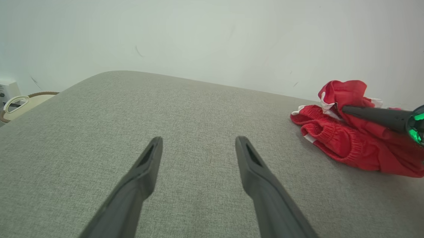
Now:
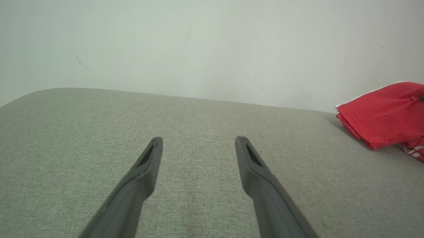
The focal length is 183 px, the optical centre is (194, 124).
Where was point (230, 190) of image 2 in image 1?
hidden
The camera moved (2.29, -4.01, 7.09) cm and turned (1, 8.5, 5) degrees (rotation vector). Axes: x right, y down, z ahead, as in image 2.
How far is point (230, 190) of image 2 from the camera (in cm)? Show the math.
In image 1: hidden, so can't triangulate
Depth ~ 19.6 cm
